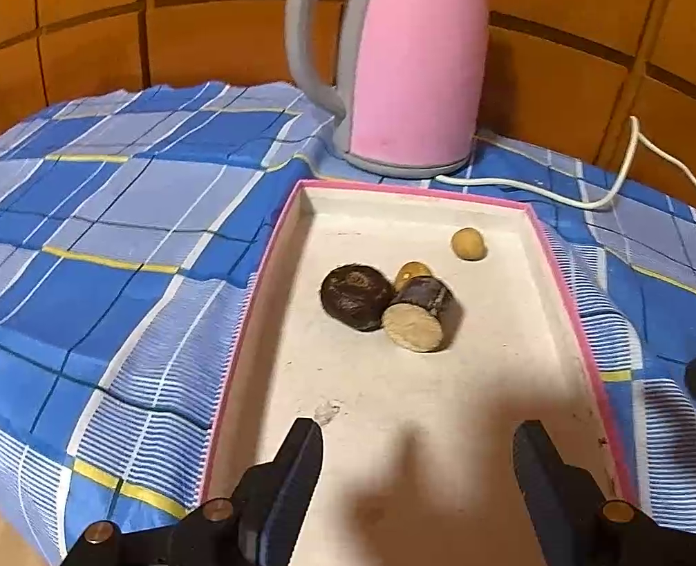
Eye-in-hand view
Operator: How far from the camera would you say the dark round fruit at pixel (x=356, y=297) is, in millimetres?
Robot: 235 mm
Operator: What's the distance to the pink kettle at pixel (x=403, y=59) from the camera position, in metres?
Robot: 0.316 m
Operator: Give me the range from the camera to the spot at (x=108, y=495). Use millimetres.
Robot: 167 mm
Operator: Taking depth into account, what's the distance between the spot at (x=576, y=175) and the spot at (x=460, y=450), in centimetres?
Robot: 38.9 cm
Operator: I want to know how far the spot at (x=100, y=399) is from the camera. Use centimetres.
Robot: 20.4 cm
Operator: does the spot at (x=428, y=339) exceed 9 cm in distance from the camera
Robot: yes
